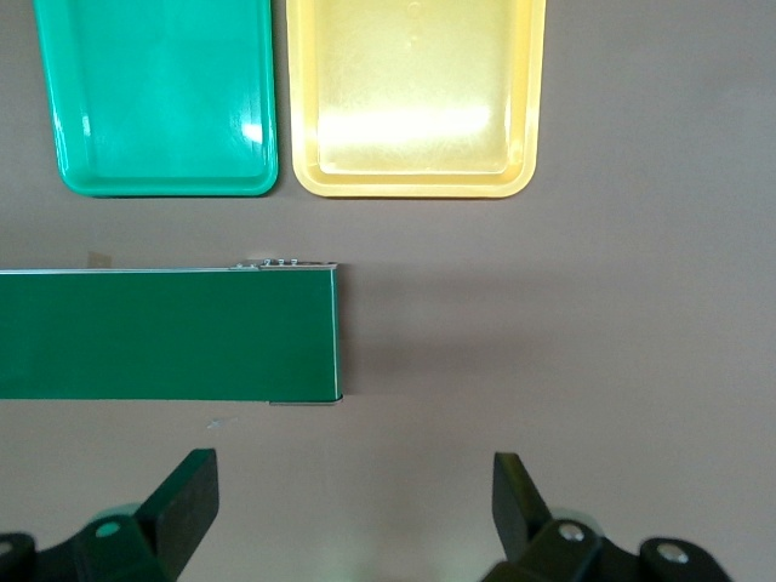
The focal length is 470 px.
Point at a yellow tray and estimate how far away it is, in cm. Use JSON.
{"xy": [416, 93], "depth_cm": 51.9}
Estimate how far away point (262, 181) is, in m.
0.529
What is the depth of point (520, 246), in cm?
55.2
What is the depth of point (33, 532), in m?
0.666
